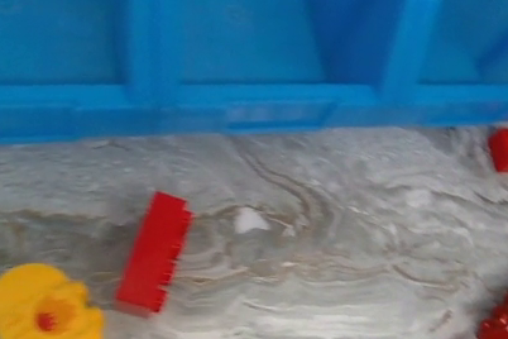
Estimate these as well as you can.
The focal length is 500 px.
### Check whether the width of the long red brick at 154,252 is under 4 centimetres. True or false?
True.

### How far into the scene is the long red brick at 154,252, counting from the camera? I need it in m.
The camera is 0.26 metres from the long red brick at 154,252.

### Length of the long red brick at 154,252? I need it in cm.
It's 6 centimetres long.

